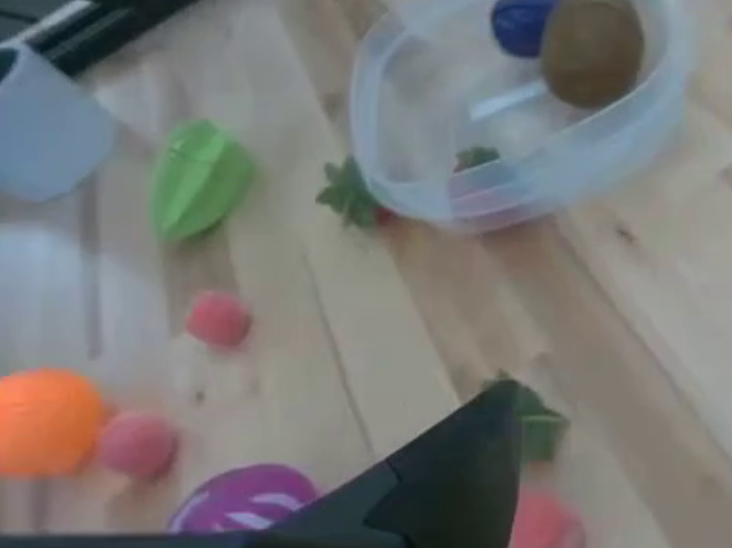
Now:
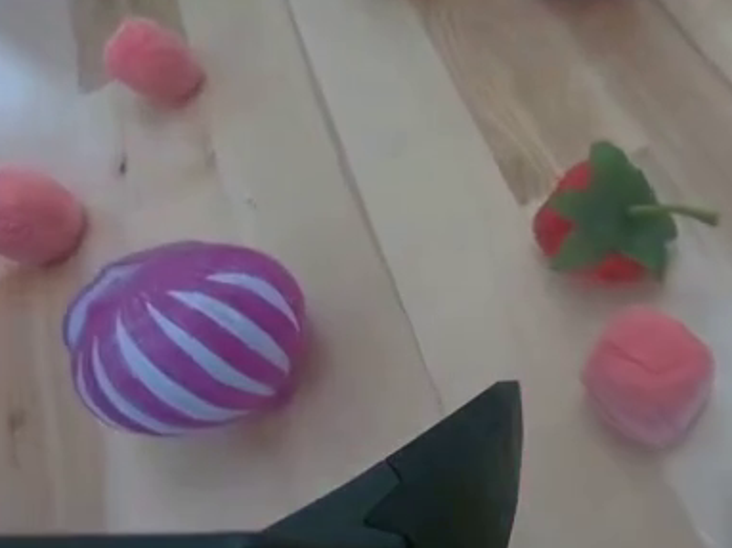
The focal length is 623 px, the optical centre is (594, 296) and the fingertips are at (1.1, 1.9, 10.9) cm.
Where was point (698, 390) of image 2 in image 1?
out of view
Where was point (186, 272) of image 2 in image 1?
[241, 495]
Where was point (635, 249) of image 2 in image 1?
[529, 447]
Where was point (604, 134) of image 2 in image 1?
[518, 346]
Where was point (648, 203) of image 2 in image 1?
[531, 412]
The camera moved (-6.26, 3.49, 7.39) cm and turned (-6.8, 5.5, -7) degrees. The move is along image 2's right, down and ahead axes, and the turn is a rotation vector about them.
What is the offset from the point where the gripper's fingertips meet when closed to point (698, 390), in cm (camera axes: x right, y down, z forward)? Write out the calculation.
Match in image 1: out of view, so can't triangulate
Estimated depth ≈ 14.1 cm
Right of the camera = (x − centre x) × depth / focal length = (698 − 594) × 14.1 / 623 = 2.4 cm
Down from the camera = (y − centre y) × depth / focal length = (390 − 296) × 14.1 / 623 = 2.1 cm
Offset = (right, down, depth) − fingertips = (2.4, 2.1, 14.1) − (1.1, 1.9, 10.9) = (1.3, 0.2, 3.2) cm
Would the fingertips close on that exact spot? no
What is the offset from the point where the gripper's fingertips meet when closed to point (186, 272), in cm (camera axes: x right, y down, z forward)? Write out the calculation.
Match in image 1: (241, 495)
Lens distortion: small
Without the rotation = (241, 495) rotated by (6.8, -5.5, 7) degrees = (150, 377)
Shift in y = 377 − 272 = 105 px
Pixels from centre = 377 − 296 = 81 px
Depth = (focal length × move down − pixels from centre × move ahead) / shift = (623 × 3.49 − 81 × 7.39) / 105 = (2174.27 − 598.59) / 105 = 1575.68 / 105 = 15.0 cm
Right of the camera = (x − centre x) × depth / focal length = (186 − 594) × 15.0 / 623 = -9.8 cm
Down from the camera = (y − centre y) × depth / focal length = (272 − 296) × 15.0 / 623 = -0.6 cm
Offset = (right, down, depth) − fingertips = (-9.8, -0.6, 15.0) − (1.1, 1.9, 10.9) = (-10.9, -2.5, 4.1) cm
Would the fingertips close on that exact spot? no
